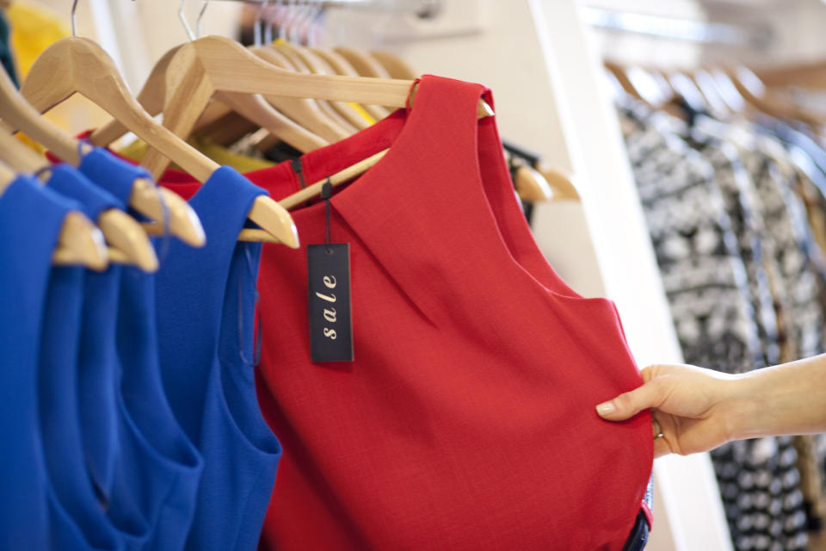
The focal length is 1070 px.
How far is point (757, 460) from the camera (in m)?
1.668
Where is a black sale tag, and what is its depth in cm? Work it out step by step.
Position in the image: (329, 302)
Endpoints: (328, 244), (332, 361)
Apparent size = √((332 - 328)² + (361 - 244)²) = 117 px
Physical size ≈ 10.4 cm
Distance from the camera = focal length × physical size / apparent size = 1070 × 10.4 / 117 = 95.1 cm
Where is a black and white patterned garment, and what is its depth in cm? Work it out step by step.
Position in the image: (745, 233)
Endpoints: (712, 135), (779, 361)
Apparent size = √((779 - 712)² + (361 - 135)²) = 236 px
Physical size ≈ 39.2 cm
Distance from the camera = focal length × physical size / apparent size = 1070 × 39.2 / 236 = 177.7 cm
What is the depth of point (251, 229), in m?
0.859
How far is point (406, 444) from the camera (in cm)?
95.1
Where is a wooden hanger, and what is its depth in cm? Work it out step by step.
Position in the image: (263, 77)
Endpoints: (168, 75), (488, 106)
Apparent size = √((488 - 168)² + (106 - 75)²) = 321 px
Physical size ≈ 29.4 cm
Distance from the camera = focal length × physical size / apparent size = 1070 × 29.4 / 321 = 98.0 cm
